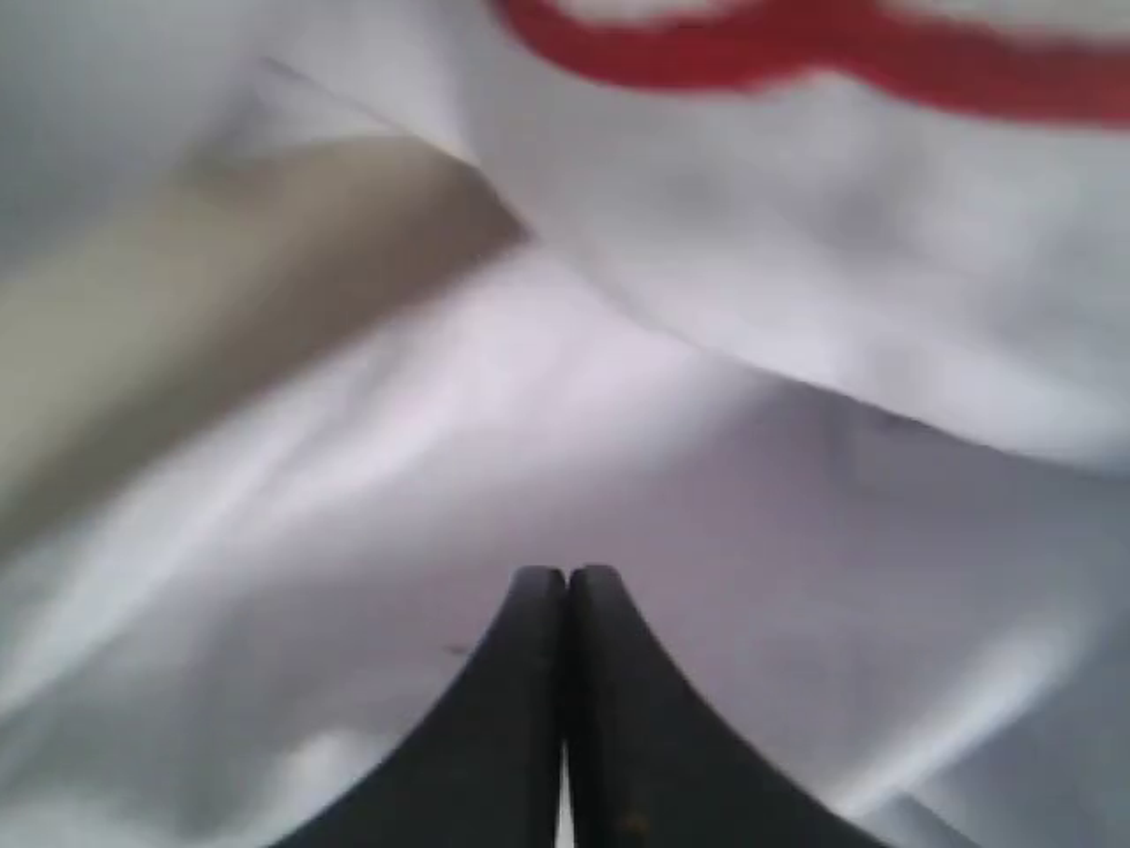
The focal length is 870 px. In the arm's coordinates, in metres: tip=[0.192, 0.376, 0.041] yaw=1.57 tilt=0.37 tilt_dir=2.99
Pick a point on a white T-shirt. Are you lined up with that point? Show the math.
White T-shirt: pixel (742, 444)
Spot straight below the gripper: (540, 561)
Offset right in the picture ≈ 0.039 m
Offset up in the picture ≈ 0.023 m
Picture right, in the arm's axes = (cos(yaw), sin(yaw)) = (cos(1.57), sin(1.57)) = (0.001, 1.000)
Picture up, in the arm's axes = (-sin(yaw), cos(yaw)) = (-1.000, 0.001)
Move = offset right × picture right + offset up × picture up = 0.039 × (0.001, 1.000) + 0.023 × (-1.000, 0.001) = (-0.023, 0.039) m
Goal = tip + move = (0.192, 0.376) + (-0.023, 0.039) = (0.169, 0.415) m
Length of the move = √((-0.023)² + 0.039²) = 0.045 m
Lined up (within 0.02 m)? 0.045 ≥ 0.02, so no
